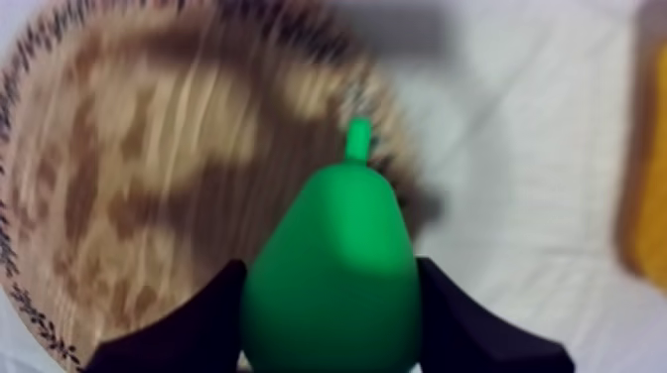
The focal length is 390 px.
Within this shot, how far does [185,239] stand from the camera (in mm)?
206

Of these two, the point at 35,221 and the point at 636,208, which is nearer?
the point at 35,221

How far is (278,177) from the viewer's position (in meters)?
0.198

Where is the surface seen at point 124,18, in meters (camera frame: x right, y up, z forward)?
(-0.120, 0.093, 0.171)

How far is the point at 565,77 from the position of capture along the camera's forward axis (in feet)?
0.652

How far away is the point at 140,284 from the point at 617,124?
1.062 feet

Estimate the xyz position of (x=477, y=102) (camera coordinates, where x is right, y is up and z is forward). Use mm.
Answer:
(73, 47, 199)

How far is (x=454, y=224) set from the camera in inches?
8.42

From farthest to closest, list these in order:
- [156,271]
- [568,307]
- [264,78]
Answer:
[568,307] → [156,271] → [264,78]

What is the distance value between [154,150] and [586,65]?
0.856 ft

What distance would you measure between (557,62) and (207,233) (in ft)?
0.743

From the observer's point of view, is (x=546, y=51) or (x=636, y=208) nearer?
(x=546, y=51)

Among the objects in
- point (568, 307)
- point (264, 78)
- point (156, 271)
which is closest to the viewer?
point (264, 78)

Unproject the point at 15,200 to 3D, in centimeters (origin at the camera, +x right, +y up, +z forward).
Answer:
(-22.2, -0.9, 19.1)

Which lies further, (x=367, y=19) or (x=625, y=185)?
(x=625, y=185)

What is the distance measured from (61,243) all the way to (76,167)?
5.6 cm

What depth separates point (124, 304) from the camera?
0.212 meters

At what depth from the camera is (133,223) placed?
20.2 cm

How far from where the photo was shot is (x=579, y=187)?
0.703 feet

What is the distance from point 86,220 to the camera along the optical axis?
7.87 inches

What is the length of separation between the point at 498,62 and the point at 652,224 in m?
0.153

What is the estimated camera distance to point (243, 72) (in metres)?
0.184

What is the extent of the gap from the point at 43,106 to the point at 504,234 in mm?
294
